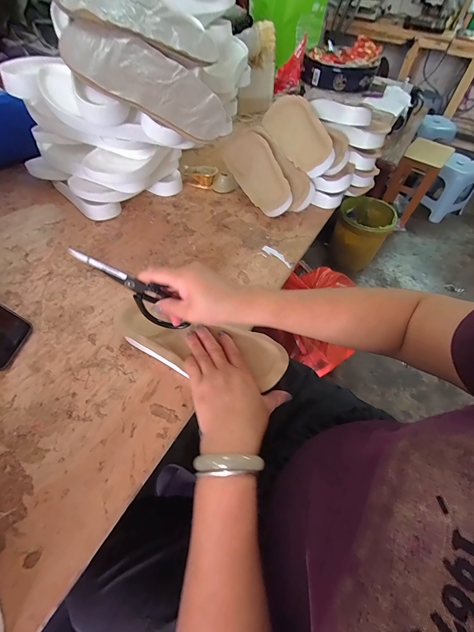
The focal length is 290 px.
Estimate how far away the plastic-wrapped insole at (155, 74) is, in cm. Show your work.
Endpoints: (62, 34), (231, 129)
Physical size ≈ 29.3 cm
Apparent size = √((231 − 62)² + (129 − 34)²) = 194 px
Depth = focal length × physical size ÷ apparent size = 290 × 29.3 ÷ 194 = 43.8 cm
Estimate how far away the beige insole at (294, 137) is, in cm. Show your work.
Endpoints: (276, 100), (325, 171)
Physical size ≈ 18.9 cm
Apparent size = √((325 − 276)² + (171 − 100)²) = 86 px
Depth = focal length × physical size ÷ apparent size = 290 × 18.9 ÷ 86 = 63.7 cm
